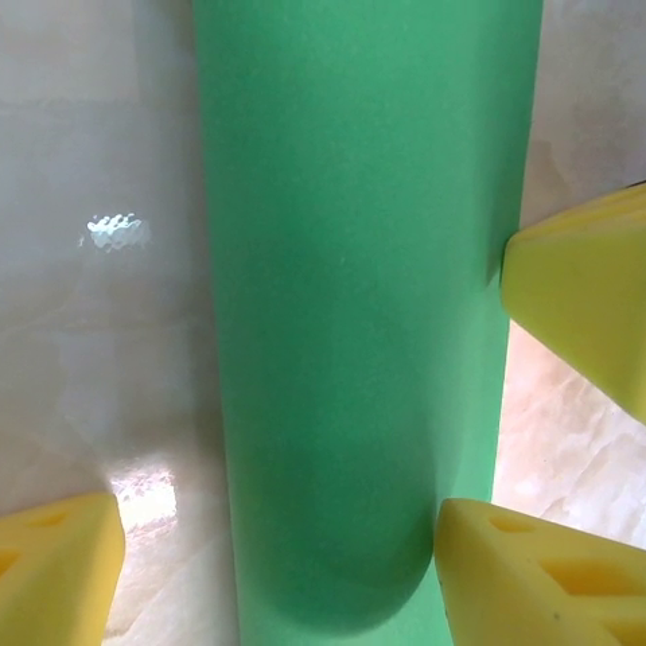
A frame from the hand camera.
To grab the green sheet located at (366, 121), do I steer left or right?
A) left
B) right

B

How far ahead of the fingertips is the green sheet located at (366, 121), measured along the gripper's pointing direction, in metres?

0.005 metres

